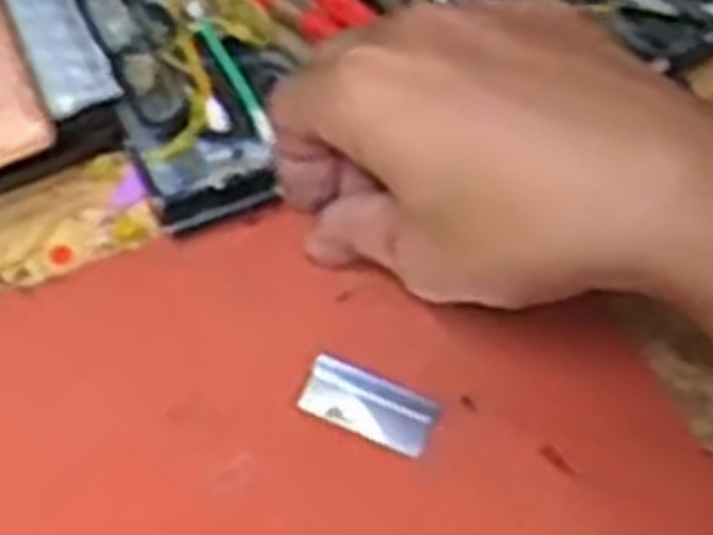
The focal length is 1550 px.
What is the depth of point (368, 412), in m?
0.458
